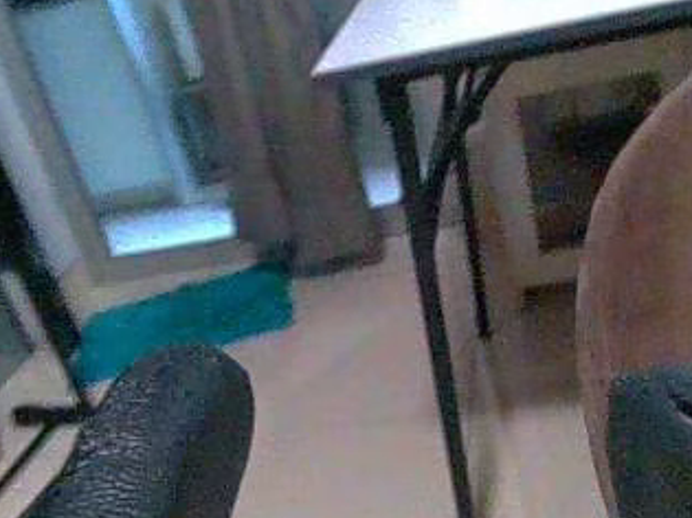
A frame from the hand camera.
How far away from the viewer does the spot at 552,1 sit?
0.880 m
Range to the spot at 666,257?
0.534 m
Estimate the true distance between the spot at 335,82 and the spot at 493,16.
0.168 m
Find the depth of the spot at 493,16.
0.887 m
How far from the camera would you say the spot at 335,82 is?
0.870 m
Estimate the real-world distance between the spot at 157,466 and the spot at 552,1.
0.876 m
